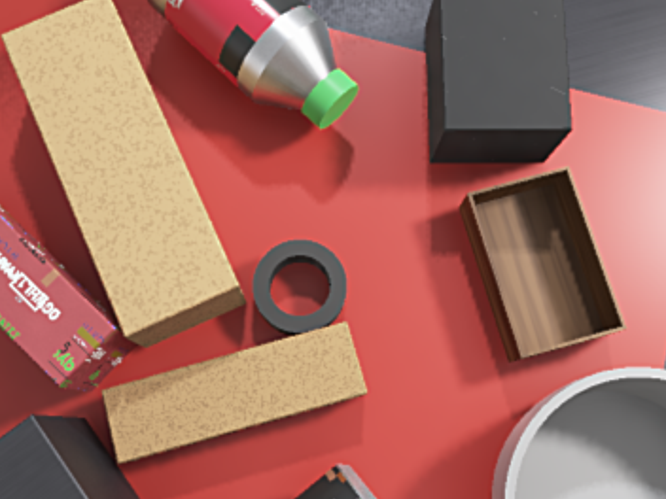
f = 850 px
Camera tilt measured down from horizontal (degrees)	78 degrees
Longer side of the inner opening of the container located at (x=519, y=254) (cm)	8.5 cm
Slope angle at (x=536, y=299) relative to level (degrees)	0 degrees
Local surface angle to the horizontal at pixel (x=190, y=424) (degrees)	0 degrees
